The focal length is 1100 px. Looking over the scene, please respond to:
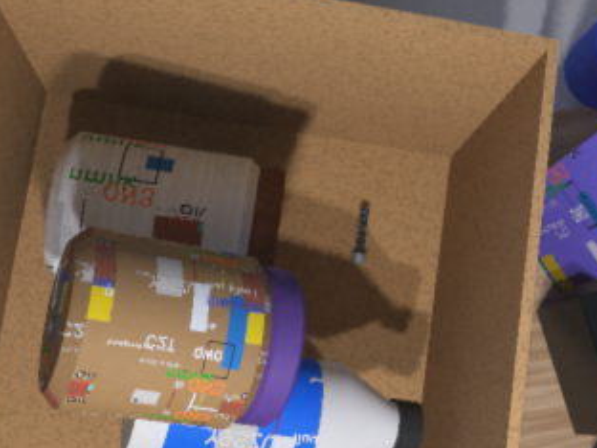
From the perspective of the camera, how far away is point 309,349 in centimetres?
66.7

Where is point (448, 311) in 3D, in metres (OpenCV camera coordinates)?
(0.086, 0.050, 0.621)

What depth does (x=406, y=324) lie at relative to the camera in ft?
2.21

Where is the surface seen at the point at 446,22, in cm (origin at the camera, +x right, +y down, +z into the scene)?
(6.5, -8.9, 47.7)

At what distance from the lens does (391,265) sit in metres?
0.68

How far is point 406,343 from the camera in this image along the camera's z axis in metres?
0.67

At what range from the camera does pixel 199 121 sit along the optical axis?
685 mm

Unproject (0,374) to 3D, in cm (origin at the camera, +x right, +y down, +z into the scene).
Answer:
(-16.9, 8.6, 65.3)

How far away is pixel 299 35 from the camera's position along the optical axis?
513 mm

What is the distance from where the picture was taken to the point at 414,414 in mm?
554

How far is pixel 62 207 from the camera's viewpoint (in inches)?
23.11

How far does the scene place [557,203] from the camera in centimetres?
60.1
